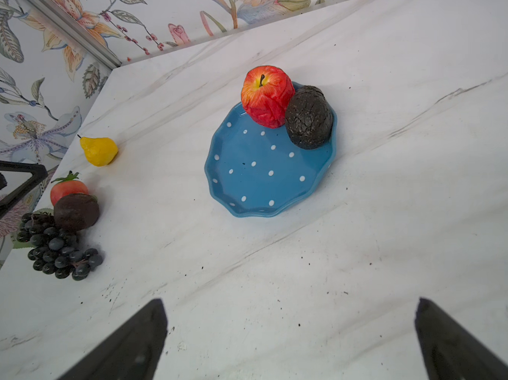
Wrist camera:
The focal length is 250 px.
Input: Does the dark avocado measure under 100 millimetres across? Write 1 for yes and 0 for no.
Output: 1
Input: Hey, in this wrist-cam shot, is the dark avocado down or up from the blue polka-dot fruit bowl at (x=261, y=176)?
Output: up
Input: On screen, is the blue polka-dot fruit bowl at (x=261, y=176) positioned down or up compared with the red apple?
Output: down
